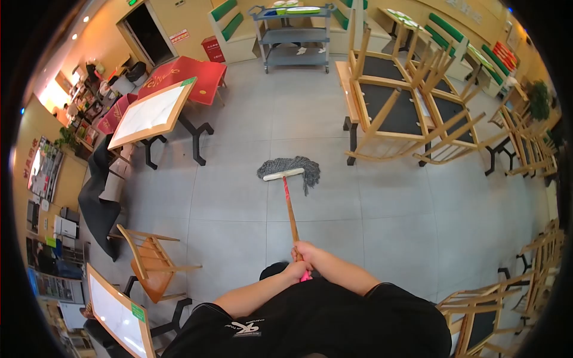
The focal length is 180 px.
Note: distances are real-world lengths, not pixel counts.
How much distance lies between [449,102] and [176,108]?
1.828 metres

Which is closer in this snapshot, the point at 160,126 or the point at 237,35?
the point at 160,126

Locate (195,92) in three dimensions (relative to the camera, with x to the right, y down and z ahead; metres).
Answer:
(-0.948, -0.917, 1.420)

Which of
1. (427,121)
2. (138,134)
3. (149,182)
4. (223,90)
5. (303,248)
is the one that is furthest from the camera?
(223,90)

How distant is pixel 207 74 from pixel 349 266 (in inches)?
78.04

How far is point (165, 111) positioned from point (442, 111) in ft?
6.096

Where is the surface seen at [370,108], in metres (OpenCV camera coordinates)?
(0.439, -0.450, 0.907)

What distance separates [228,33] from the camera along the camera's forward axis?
5.458 ft

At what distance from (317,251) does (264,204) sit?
1027 mm

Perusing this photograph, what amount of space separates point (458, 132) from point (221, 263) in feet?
6.041

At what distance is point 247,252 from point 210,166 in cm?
88.2

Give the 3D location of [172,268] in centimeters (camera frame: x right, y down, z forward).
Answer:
(-81.6, 55.2, 94.9)

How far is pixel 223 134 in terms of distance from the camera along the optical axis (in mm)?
1735

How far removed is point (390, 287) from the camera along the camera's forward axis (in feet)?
3.818

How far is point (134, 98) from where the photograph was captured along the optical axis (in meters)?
1.367

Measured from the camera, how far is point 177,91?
3.661 ft

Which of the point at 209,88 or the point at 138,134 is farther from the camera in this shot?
the point at 209,88

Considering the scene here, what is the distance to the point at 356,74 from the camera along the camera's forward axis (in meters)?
0.815

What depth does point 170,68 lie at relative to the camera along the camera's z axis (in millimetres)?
1339

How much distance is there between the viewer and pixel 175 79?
4.427ft

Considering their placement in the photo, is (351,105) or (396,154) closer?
(351,105)

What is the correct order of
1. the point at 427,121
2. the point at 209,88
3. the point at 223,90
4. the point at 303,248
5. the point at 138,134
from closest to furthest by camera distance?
the point at 303,248, the point at 427,121, the point at 138,134, the point at 209,88, the point at 223,90

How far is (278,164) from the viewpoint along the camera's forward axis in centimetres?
156.7
